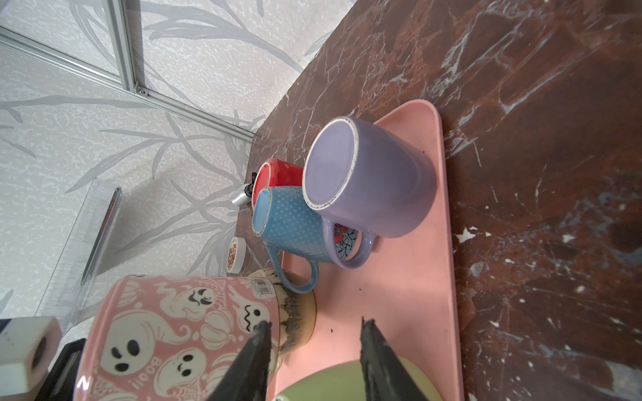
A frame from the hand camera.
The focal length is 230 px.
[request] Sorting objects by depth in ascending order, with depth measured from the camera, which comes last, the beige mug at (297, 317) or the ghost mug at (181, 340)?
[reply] The beige mug.
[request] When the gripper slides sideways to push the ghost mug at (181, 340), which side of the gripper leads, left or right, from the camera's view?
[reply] Left.
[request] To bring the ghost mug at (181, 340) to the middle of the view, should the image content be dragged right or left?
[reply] Right.
